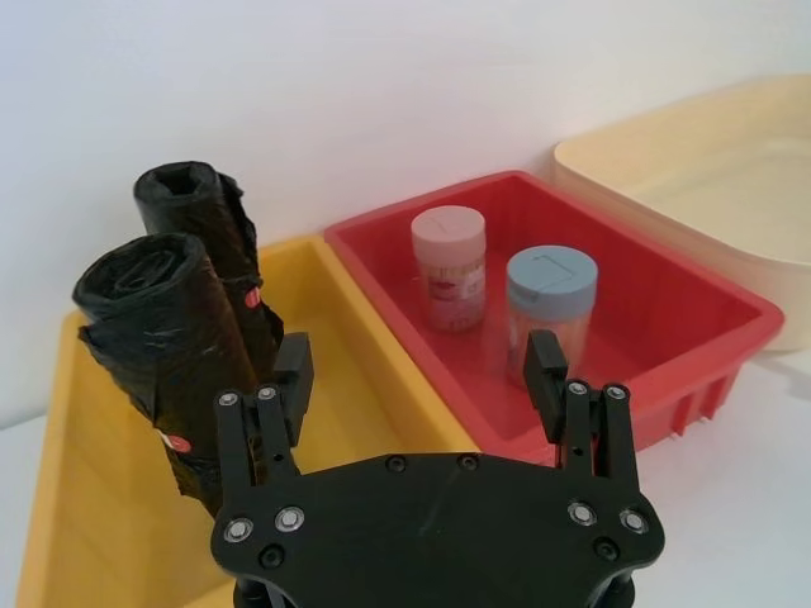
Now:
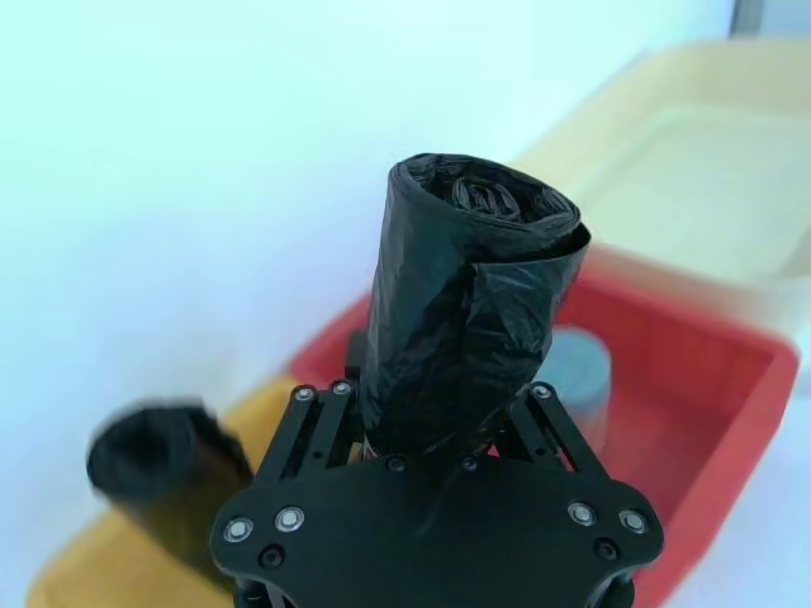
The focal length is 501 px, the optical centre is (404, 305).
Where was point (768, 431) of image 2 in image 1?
[726, 366]
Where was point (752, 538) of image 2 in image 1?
[691, 489]
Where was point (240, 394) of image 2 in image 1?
[277, 238]
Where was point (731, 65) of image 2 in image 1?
out of view
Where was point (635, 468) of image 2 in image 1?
hidden
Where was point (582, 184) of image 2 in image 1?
[663, 186]
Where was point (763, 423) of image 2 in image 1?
[724, 360]
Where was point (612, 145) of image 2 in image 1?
[708, 159]
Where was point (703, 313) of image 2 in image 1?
[710, 268]
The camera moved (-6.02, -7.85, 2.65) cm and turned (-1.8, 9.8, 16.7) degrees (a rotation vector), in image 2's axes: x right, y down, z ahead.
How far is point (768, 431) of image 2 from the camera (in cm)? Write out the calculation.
Match in image 1: (726, 366)
Lens distortion: small
Corrected for the turn = (726, 366) rotated by (1.8, -9.8, -16.7) degrees = (618, 271)
Parallax in y = 271 - 431 = -160 px
Pixels from centre = 271 - 305 = -34 px
Depth = (focal length * move down - pixels from centre * move ahead) / parallax = (501 * (-7.85) - (-34) * 2.65) / (-160) = (-3932.85 - (-90.1)) / (-160) = -3842.75 / (-160) = 24.0 cm
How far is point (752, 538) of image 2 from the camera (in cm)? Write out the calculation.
Match in image 1: (691, 489)
Lens distortion: small
Corrected for the turn = (691, 489) rotated by (1.8, -9.8, -16.7) degrees = (619, 387)
Parallax in y = 387 - 538 = -151 px
Pixels from centre = 387 - 305 = 82 px
Depth = (focal length * move down - pixels from centre * move ahead) / parallax = (501 * (-7.85) - 82 * 2.65) / (-151) = (-3932.85 - 217.3) / (-151) = -4150.15 / (-151) = 27.5 cm
